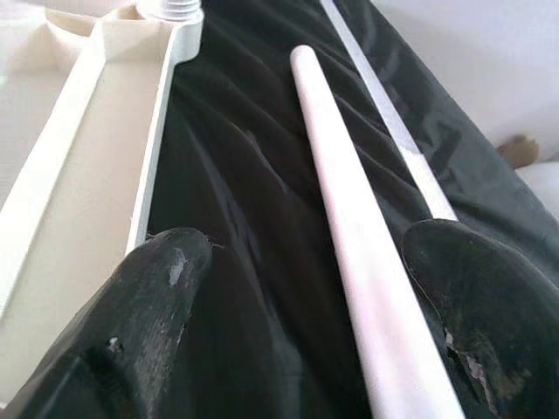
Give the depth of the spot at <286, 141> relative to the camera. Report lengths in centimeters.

25.1 cm.

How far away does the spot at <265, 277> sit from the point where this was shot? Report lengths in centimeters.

17.3 cm.

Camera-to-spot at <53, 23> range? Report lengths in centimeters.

23.0 cm.

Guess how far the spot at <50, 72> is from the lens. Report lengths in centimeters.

23.3 cm.

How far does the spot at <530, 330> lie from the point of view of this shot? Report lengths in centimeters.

6.1 cm.

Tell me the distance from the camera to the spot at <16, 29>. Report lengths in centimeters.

22.0 cm.

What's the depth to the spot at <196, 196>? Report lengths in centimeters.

19.2 cm.

